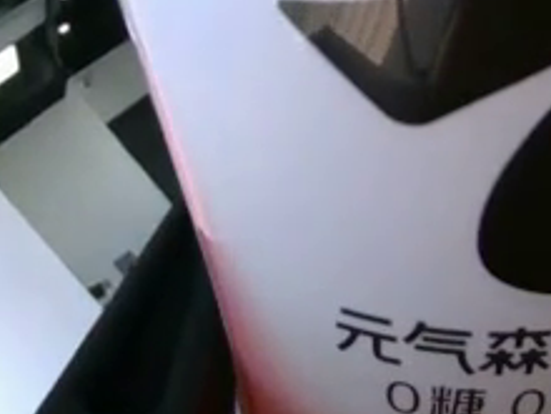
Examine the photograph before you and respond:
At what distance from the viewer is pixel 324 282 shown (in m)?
0.07

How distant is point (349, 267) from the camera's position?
0.07 metres

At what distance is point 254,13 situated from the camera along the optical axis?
0.185ft

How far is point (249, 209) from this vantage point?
6.9cm

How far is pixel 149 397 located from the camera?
0.282 feet

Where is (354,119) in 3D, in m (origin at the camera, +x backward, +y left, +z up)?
(-0.058, -0.006, 0.006)

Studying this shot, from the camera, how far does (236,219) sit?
2.81 inches

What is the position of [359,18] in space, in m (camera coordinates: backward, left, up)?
(-0.053, -0.006, 0.012)

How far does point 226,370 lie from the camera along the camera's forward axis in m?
0.10

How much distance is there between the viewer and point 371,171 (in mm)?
60

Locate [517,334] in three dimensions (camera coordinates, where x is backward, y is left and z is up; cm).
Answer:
(-6.8, -2.1, -1.1)

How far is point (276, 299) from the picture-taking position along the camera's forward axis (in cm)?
7.5

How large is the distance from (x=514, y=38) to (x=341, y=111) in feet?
0.04
